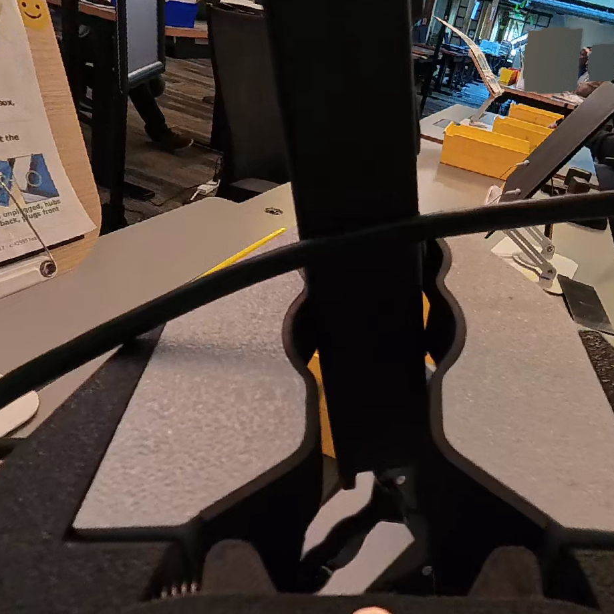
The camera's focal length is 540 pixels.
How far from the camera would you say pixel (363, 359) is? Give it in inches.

Roughly 4.2 inches from the viewpoint.

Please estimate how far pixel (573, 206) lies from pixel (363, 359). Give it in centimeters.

Straight line: 4.8 centimeters.

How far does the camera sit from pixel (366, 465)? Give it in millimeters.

It's roughly 120 millimeters from the lens.

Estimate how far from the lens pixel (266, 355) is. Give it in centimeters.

That's 9.0 centimeters.

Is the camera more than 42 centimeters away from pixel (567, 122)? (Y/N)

Y

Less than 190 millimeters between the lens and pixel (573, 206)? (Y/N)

Y

